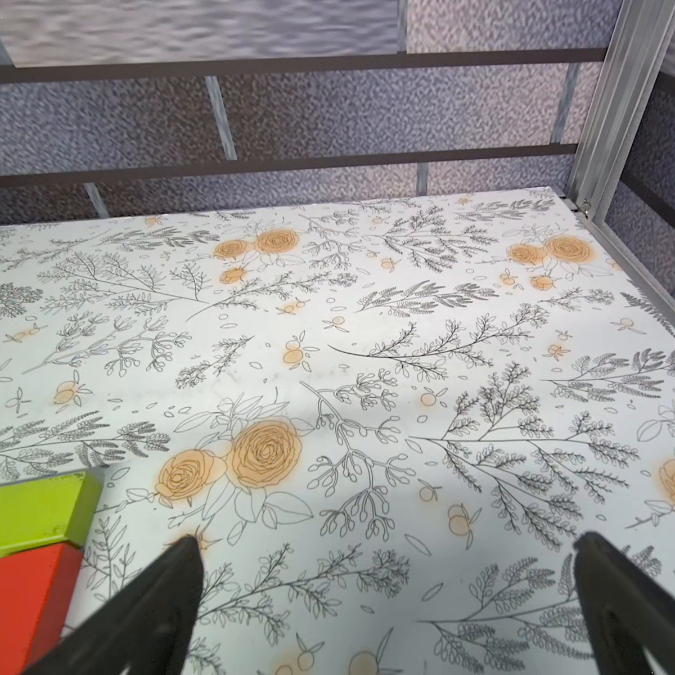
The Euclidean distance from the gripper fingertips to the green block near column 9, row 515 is 18.7 centimeters.
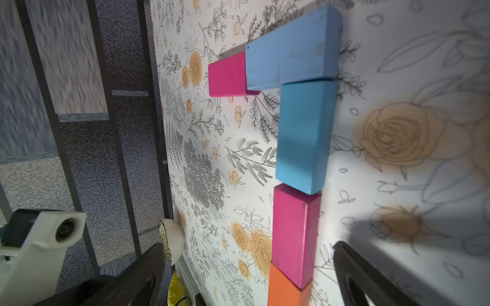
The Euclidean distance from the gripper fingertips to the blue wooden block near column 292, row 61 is 10.2 centimeters.
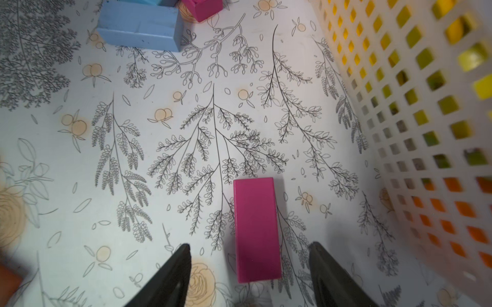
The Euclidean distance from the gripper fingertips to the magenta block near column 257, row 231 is 2.3 centimeters.
